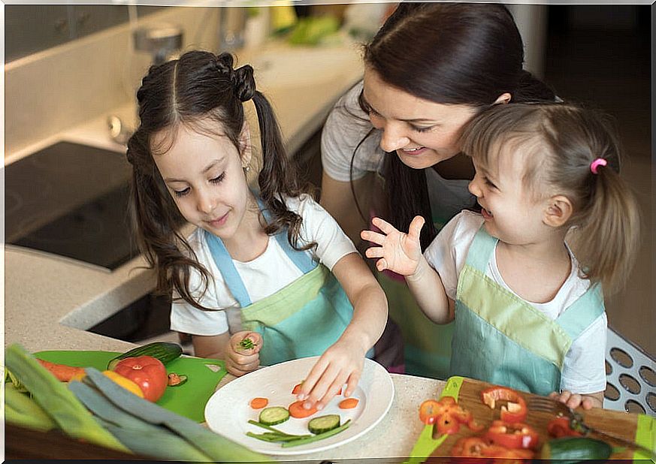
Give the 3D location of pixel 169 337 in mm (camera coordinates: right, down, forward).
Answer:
(-236, 157, 1162)

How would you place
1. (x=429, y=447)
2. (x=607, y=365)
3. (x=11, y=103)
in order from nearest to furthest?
(x=429, y=447), (x=607, y=365), (x=11, y=103)

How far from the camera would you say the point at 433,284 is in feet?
2.91

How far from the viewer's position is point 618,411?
74 centimetres

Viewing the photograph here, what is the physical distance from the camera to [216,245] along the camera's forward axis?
0.96 m

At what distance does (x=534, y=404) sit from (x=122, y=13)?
1018mm

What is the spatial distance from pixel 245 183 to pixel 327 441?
1.03ft

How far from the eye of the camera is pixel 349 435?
0.72 metres

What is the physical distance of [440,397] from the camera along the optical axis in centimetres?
77

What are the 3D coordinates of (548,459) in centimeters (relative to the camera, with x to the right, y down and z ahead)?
(19, 19, 67)

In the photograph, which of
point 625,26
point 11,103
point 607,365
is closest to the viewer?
point 625,26

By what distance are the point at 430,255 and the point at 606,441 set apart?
0.98ft

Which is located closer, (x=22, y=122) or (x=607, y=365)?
(x=607, y=365)

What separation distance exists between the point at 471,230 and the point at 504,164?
0.41ft

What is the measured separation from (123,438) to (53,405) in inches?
3.5

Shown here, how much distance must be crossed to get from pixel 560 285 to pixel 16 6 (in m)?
0.84

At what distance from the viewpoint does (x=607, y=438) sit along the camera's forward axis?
69 centimetres

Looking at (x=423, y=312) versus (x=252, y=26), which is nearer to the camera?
(x=423, y=312)

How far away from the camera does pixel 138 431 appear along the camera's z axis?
2.30 ft

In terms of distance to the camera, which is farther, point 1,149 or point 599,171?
point 1,149

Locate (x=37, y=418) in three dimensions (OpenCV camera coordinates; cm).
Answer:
(-28, 18, 77)

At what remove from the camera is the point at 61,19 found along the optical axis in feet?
4.12

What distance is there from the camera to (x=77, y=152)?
1362 millimetres
